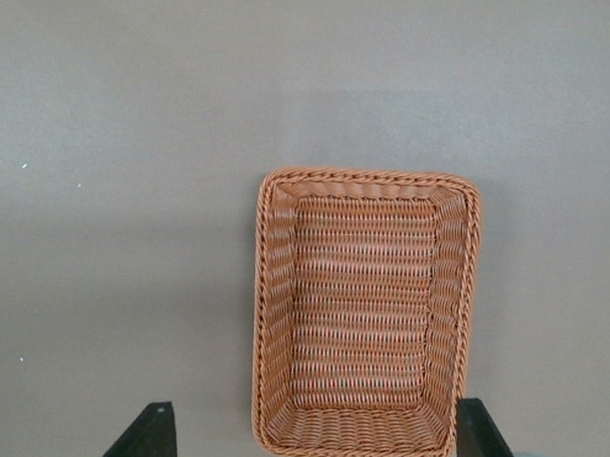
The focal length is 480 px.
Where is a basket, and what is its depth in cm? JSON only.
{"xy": [365, 262], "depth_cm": 58.2}
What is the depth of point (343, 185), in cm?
55.0
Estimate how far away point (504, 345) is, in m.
0.60
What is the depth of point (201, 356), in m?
0.60
